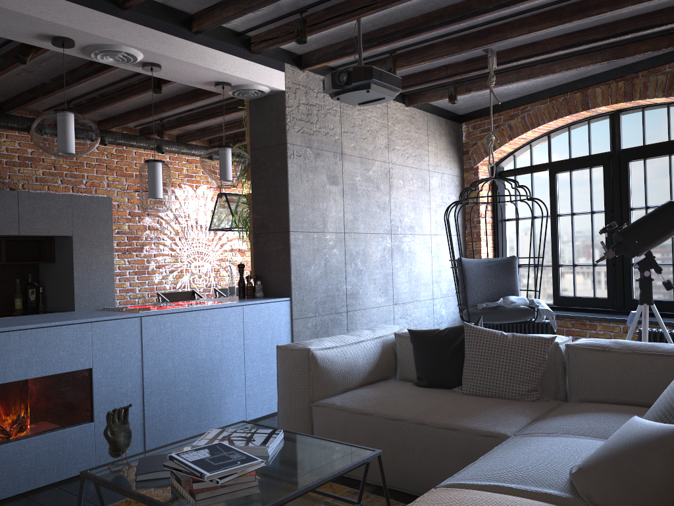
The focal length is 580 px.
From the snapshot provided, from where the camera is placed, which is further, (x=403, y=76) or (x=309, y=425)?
(x=403, y=76)

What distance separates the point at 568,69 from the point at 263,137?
8.39 feet

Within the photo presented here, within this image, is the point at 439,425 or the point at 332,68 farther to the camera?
the point at 332,68

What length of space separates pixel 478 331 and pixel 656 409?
3.83ft

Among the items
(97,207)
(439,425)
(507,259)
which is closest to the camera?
(439,425)

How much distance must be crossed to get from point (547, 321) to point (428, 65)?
2634 mm

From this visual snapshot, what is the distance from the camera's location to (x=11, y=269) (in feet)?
18.8

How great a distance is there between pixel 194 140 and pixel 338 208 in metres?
2.93

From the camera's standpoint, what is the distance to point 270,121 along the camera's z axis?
4532mm

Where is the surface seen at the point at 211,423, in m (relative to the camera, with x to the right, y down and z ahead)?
(-0.82, 1.09, 3.82)

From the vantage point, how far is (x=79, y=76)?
15.3ft

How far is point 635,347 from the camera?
2848mm

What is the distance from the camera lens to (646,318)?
13.6 ft

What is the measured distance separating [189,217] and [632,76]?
512 cm

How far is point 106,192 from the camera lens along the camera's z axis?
257 inches

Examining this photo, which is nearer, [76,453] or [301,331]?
[76,453]

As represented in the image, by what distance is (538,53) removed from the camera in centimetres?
443

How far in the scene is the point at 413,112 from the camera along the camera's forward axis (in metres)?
5.90

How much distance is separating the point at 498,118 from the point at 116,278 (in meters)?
4.59

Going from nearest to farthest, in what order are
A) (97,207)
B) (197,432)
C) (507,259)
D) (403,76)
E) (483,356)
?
(483,356), (197,432), (507,259), (403,76), (97,207)

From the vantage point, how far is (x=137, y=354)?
341cm

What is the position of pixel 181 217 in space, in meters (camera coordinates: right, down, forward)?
(-1.94, -0.50, 7.30)

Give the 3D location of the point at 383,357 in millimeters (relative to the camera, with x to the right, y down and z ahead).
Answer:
(282, 611, 3548)
